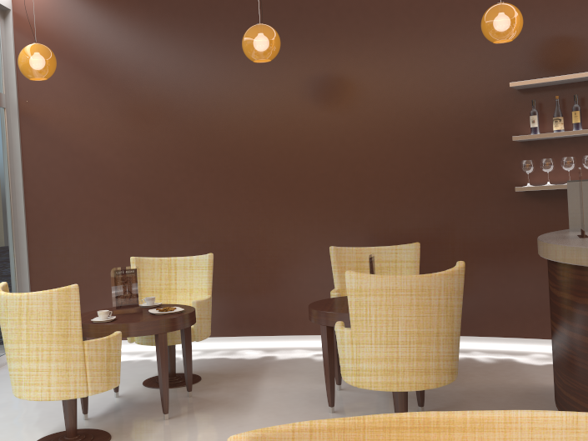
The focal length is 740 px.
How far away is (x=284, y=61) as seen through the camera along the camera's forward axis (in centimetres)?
708

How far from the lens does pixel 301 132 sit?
7079 millimetres

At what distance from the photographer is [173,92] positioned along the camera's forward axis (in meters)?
7.25

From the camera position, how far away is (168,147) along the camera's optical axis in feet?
23.9

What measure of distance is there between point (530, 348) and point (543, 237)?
2.23 meters

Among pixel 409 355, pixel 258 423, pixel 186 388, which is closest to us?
pixel 409 355

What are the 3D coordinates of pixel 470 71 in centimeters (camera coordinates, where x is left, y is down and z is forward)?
(-155, -131, 659)

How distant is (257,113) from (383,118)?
1.21m

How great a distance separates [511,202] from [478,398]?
204 cm

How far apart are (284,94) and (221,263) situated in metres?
1.75

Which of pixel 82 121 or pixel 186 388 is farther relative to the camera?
pixel 82 121

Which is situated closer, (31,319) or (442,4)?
(31,319)

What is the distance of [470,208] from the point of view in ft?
21.8

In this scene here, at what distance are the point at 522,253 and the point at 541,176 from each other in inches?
26.6

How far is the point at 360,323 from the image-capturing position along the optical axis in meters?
4.09

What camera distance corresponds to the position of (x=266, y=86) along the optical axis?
280 inches

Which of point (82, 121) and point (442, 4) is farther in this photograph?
point (82, 121)

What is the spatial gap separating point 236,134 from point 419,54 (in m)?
1.88

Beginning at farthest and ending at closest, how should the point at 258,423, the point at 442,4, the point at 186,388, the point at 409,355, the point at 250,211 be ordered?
the point at 250,211 > the point at 442,4 > the point at 186,388 > the point at 258,423 > the point at 409,355

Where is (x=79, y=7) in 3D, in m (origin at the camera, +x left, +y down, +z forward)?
(2.15, -2.13, 7.29)

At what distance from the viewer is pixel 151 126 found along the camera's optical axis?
728 cm

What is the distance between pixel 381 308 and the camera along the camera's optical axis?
4019 mm

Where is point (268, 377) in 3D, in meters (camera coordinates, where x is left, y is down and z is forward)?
(0.20, 1.26, 5.98)
